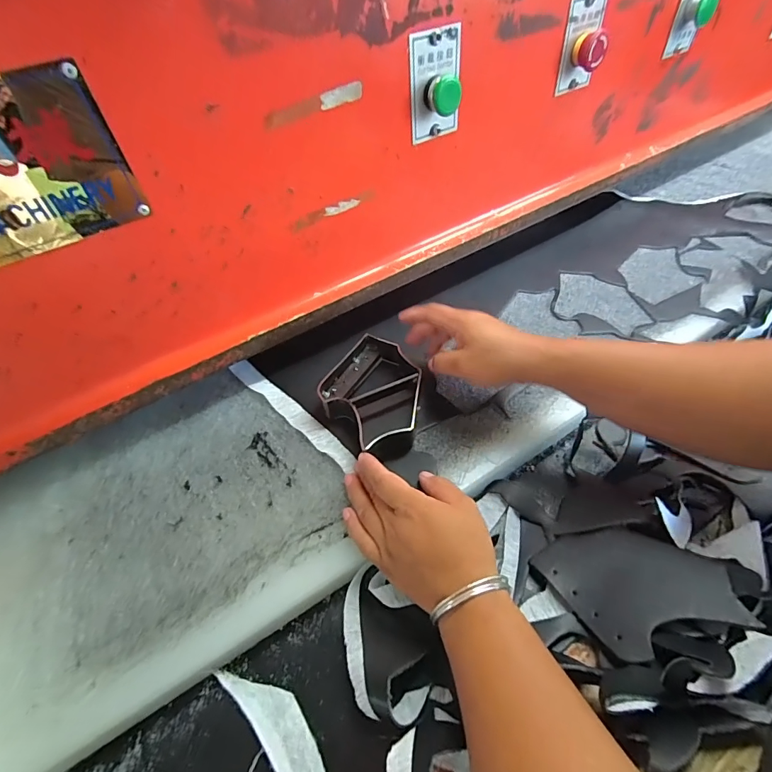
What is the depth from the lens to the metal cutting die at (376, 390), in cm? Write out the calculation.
Edge pixels: (333, 368), (411, 449)
Actual span across the line of sight ≈ 12.2 cm
Span in the image = √((411 − 333)² + (449 − 368)²) = 112 px
Focal length ≈ 410 px
Distance from the camera = focal length × actual span / span in the image = 410 × 12.2 / 112 = 44.7 cm
